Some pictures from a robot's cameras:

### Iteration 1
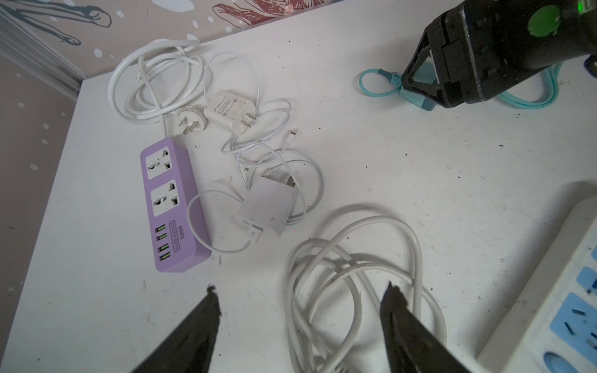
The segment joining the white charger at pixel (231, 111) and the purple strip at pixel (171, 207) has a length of 0.134m.

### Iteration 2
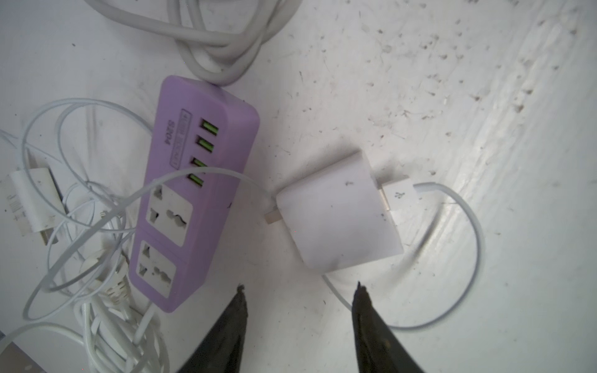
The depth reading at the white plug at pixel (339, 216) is 0.105m.
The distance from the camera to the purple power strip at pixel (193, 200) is 0.130m.
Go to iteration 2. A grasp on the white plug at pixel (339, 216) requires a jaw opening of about 0.049m.
